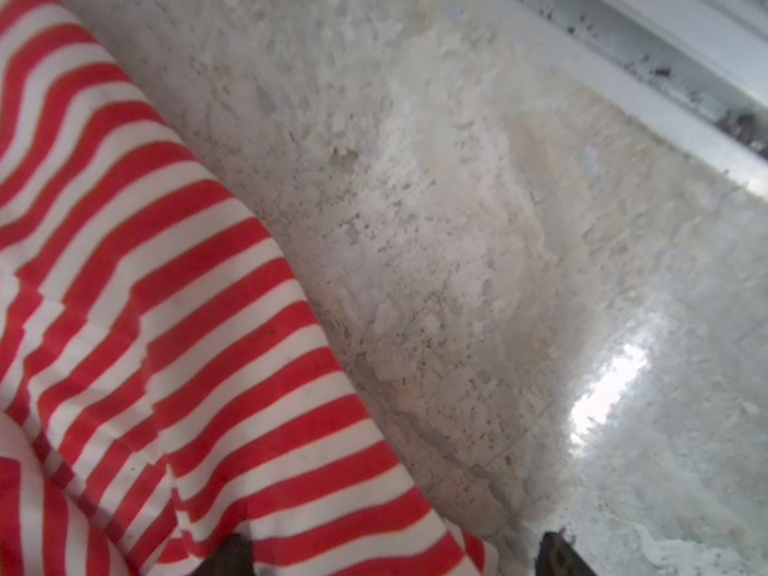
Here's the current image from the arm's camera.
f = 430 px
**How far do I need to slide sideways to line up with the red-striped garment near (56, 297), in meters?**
Should be 0.065 m to the left.

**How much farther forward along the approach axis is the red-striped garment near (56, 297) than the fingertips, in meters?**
I'd say 0.018 m.

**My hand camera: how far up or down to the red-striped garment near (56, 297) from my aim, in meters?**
It's 0.051 m up.

